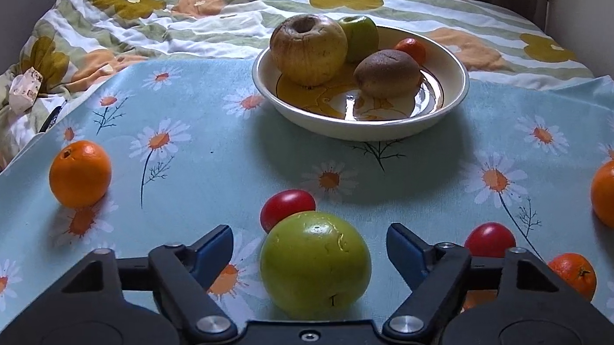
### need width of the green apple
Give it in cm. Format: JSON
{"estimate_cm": 5.0}

